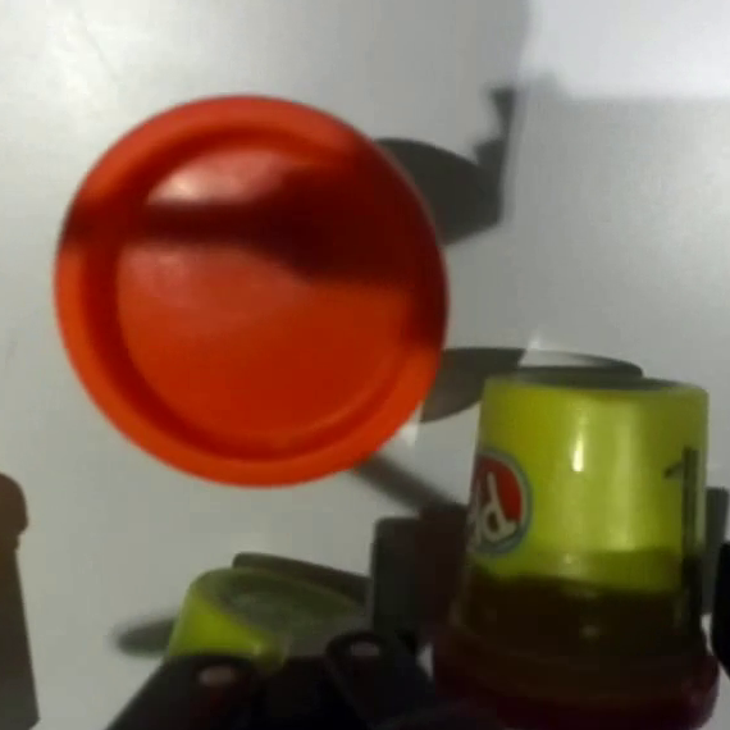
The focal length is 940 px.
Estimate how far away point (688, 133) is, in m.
0.16
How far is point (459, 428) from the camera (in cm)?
18.3
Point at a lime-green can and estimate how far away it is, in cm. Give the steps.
Location: (588, 487)
Edges: (465, 554), (713, 554)
Size in pixels = 713 − 465 = 248 px
True size ≈ 4.2 cm
Depth = focal length × true size ÷ size in pixels = 940 × 4.2 ÷ 248 = 15.9 cm
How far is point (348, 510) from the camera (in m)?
0.19
